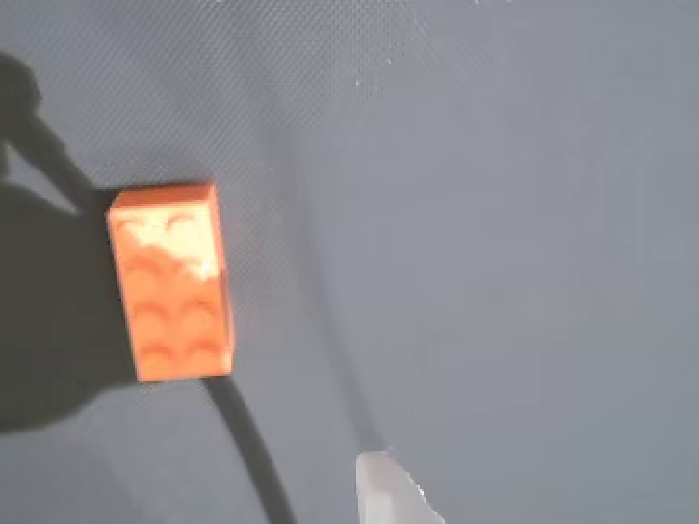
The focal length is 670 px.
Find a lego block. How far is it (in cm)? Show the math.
Pixel: (164, 232)
Opposite edges: (159, 188), (184, 379)
Size in pixels = sqrt((184 - 159)^2 + (379 - 188)^2) = 193 px
True size ≈ 3.5 cm
Distance from the camera = focal length * true size / size in pixels = 670 * 3.5 / 193 = 12.2 cm
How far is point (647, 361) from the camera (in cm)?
13.2
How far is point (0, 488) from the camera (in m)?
0.135
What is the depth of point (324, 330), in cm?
12.8
